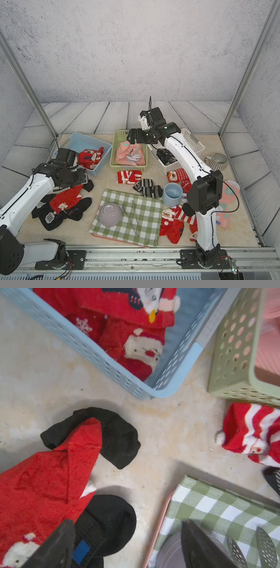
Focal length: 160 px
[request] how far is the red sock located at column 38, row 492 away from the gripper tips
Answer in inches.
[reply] 5 inches
